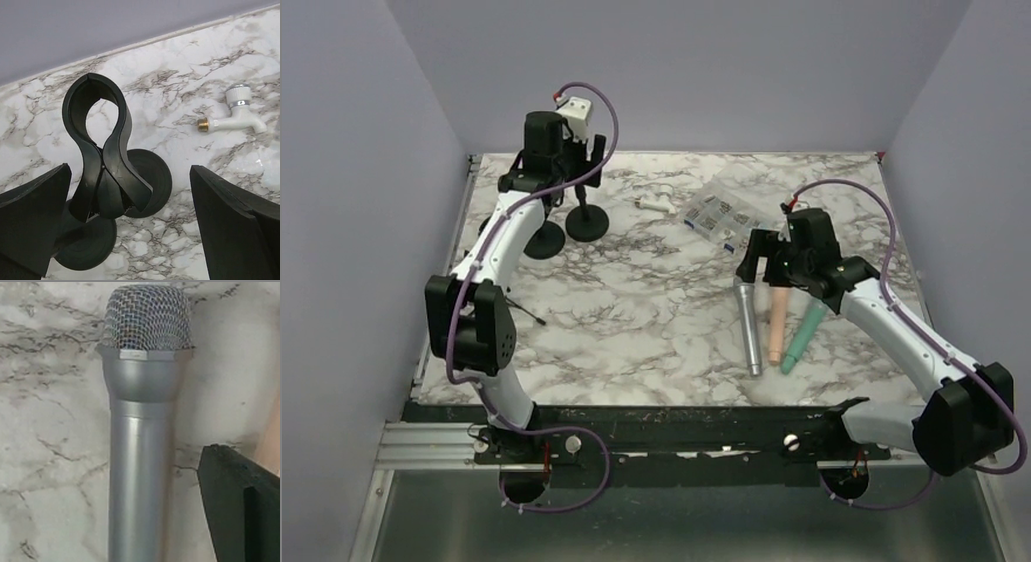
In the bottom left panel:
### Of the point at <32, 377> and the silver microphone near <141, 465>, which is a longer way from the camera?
point at <32, 377>

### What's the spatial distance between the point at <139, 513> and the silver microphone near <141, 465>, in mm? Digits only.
27

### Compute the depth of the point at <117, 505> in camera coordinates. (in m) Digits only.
0.267

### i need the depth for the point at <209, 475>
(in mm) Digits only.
143

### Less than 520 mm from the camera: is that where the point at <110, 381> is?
yes

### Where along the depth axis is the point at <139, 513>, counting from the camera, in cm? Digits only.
26.1

